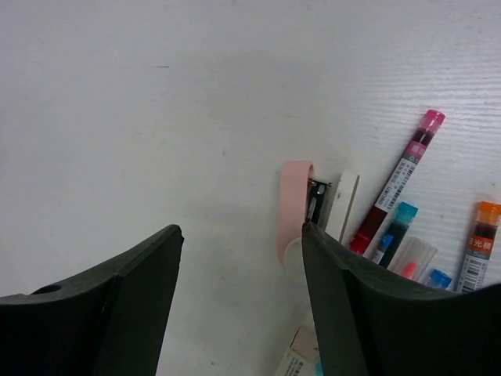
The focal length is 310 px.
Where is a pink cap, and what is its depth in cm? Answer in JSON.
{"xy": [432, 121], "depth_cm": 16.1}
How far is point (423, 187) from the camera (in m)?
0.17
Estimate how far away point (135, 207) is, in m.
0.24
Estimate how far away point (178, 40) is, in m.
0.22
